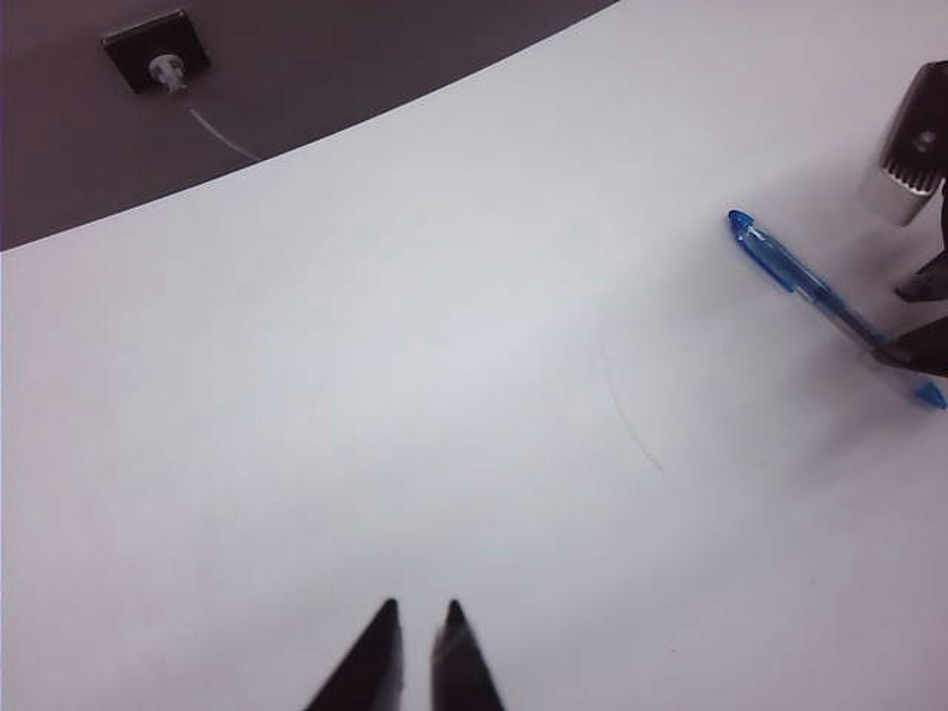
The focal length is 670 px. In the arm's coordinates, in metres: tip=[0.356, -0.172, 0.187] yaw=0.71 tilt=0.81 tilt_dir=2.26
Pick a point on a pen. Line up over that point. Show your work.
Pen: pixel (762, 245)
Where the gripper would land: (447, 583)
Gap right in the image ≈ 0.162 m
Gap up in the image ≈ 0.178 m
Image right, in the arm's axes = (cos(yaw), sin(yaw)) = (cos(0.71), sin(0.71)) = (0.758, 0.652)
Image up, in the arm's axes = (-sin(yaw), cos(yaw)) = (-0.652, 0.758)
Move = gap right × image right + gap up × image up = 0.162 × (0.758, 0.652) + 0.178 × (-0.652, 0.758) = (0.007, 0.241) m
Goal = tip + move = (0.356, -0.172) + (0.007, 0.241) = (0.363, 0.069) m
Distance to move = √(0.007² + 0.241²) = 0.241 m
Already lined up (within 0.02 m)? 0.241 ≥ 0.02, so no
